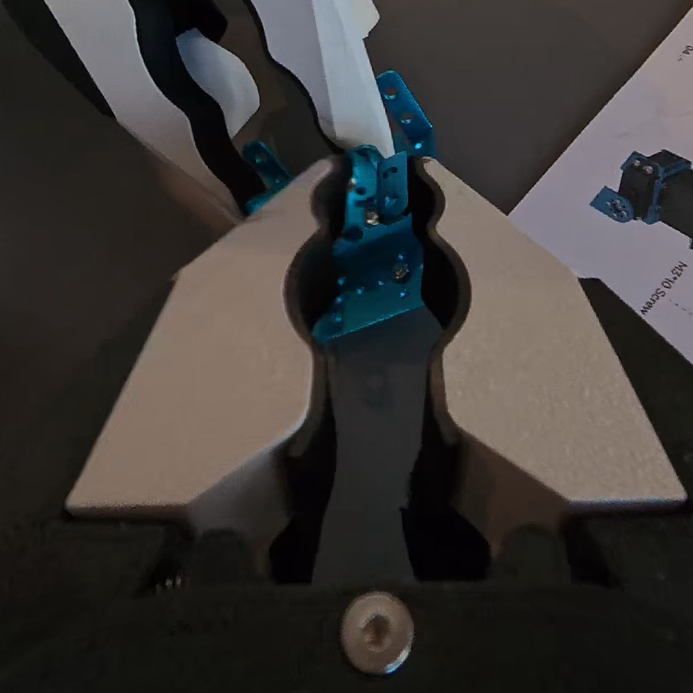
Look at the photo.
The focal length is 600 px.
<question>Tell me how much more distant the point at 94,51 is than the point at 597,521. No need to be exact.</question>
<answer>4 inches more distance.</answer>
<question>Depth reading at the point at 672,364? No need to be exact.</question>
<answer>Its depth is about 3 inches.</answer>
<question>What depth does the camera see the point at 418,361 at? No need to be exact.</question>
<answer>Approximately 7 inches.</answer>
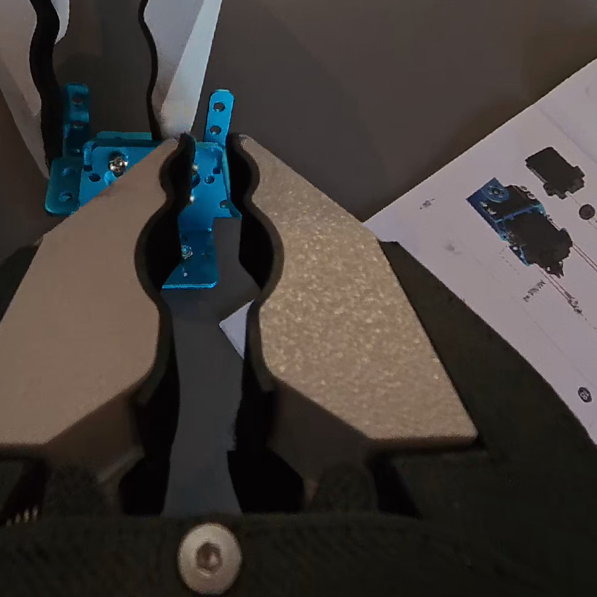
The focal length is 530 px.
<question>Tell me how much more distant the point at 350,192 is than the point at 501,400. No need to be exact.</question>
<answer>5 inches more distance.</answer>
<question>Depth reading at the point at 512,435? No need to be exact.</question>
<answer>Its depth is about 3 inches.</answer>
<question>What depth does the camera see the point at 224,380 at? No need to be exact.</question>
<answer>Approximately 7 inches.</answer>
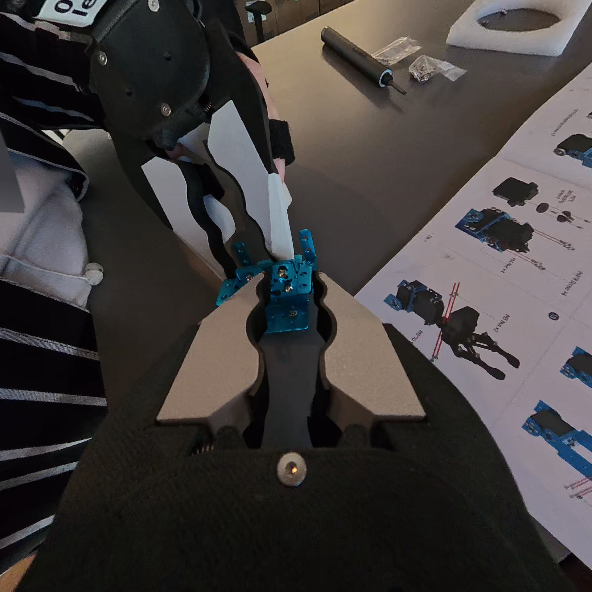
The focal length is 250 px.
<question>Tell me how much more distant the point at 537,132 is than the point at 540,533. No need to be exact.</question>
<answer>4 inches more distance.</answer>
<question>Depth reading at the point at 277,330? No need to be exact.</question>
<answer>Its depth is about 6 inches.</answer>
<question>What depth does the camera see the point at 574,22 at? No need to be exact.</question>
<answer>Approximately 10 inches.</answer>
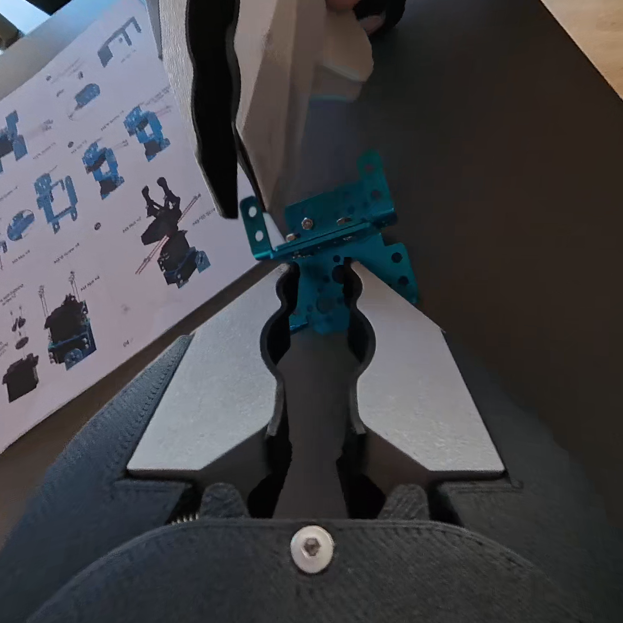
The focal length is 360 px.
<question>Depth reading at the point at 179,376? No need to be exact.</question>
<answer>Its depth is about 3 inches.</answer>
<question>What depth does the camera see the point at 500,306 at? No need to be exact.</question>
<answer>Approximately 5 inches.</answer>
